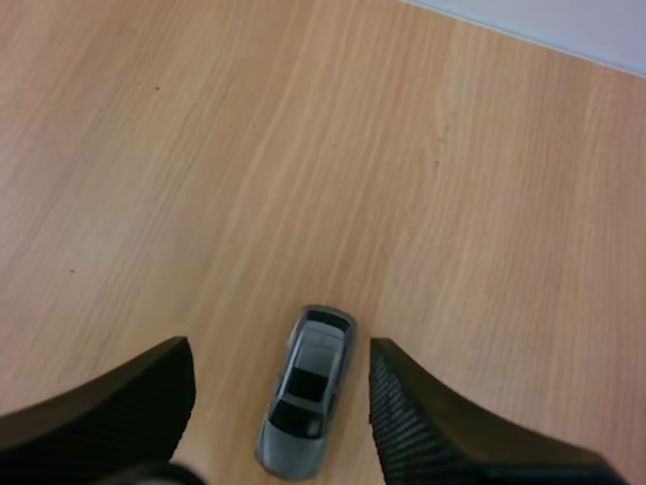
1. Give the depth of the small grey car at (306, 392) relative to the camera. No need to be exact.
15 cm
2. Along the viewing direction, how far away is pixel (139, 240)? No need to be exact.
18 cm
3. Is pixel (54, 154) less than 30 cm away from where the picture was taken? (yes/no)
Yes
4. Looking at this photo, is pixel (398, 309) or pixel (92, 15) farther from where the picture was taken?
Pixel (92, 15)
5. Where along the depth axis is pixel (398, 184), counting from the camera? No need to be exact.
19 cm
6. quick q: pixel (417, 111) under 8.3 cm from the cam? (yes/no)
No
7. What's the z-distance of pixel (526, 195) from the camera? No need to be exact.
20 cm
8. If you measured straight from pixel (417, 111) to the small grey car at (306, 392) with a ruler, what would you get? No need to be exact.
15 cm
